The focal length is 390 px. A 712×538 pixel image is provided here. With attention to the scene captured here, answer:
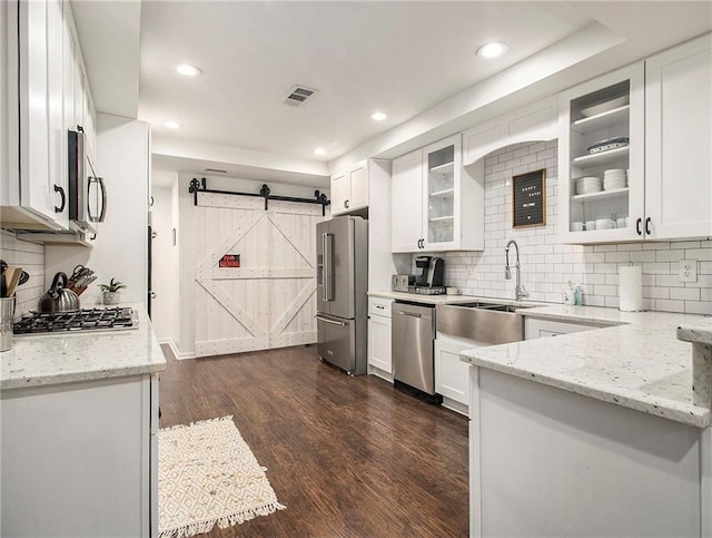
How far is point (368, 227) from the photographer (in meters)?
4.38

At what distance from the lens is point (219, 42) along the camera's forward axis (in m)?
2.49

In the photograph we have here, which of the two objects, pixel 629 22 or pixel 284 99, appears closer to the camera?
pixel 629 22

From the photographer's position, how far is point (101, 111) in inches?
115

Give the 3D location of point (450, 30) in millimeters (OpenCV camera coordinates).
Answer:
(570, -1445, 2363)

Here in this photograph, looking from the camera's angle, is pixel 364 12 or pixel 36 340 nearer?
pixel 36 340

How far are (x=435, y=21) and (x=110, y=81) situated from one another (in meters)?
2.03

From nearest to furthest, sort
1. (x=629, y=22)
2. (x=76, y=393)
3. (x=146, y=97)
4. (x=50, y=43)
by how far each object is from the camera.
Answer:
1. (x=76, y=393)
2. (x=50, y=43)
3. (x=629, y=22)
4. (x=146, y=97)

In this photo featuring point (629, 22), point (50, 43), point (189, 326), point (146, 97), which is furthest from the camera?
point (189, 326)

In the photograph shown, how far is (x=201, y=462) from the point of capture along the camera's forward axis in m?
2.39

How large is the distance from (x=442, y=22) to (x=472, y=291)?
2308 millimetres

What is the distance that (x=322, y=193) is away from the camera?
20.3 ft

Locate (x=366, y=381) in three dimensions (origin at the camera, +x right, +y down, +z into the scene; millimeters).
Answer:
(112, 1187, 4113)

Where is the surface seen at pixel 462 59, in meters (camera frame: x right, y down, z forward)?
(0.73, -1.44, 2.68)

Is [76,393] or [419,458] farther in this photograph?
[419,458]

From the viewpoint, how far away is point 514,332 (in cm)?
266

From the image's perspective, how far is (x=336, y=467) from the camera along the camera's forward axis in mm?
2352

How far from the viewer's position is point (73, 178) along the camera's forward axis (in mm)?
1604

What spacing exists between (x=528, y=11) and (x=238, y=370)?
13.9ft

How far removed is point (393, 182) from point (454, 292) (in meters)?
1.44

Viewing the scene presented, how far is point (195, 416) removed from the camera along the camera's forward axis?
125 inches

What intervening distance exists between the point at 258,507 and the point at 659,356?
187 centimetres

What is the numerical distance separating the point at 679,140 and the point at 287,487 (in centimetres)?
283
